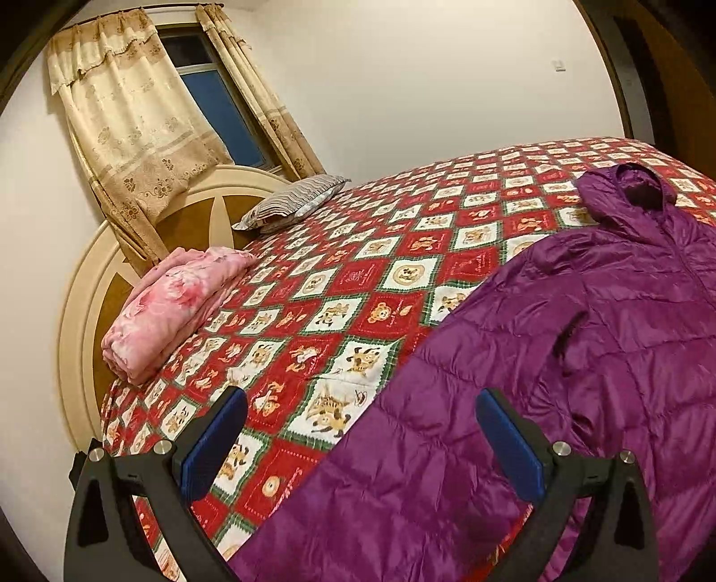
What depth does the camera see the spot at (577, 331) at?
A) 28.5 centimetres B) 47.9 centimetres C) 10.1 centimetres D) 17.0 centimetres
D) 17.0 centimetres

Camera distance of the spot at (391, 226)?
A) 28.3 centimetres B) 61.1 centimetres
B) 61.1 centimetres

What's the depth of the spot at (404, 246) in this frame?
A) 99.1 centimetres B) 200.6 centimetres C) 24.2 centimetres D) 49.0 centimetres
D) 49.0 centimetres

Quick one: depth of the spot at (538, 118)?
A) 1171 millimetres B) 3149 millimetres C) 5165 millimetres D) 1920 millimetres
A) 1171 millimetres

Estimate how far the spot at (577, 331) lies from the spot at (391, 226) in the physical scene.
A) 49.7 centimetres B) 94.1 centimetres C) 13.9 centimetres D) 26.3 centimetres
A) 49.7 centimetres

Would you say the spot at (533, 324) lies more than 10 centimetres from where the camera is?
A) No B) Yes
B) Yes

